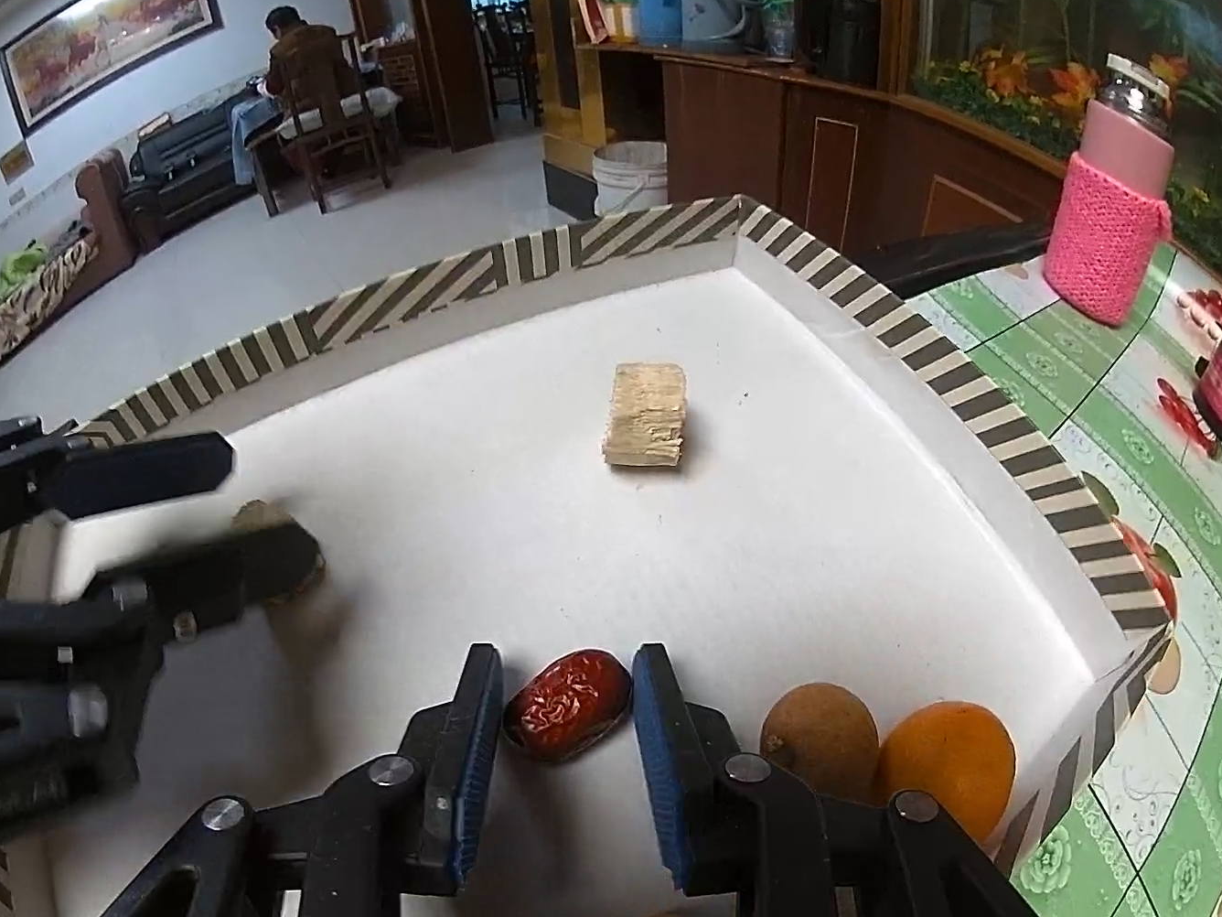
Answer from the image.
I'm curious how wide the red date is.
The width across the red date works out to 0.019 m.
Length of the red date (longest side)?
The true length of the red date, not its pixel size, is 0.029 m.
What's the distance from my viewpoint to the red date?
The red date sits 0.113 m from the camera.
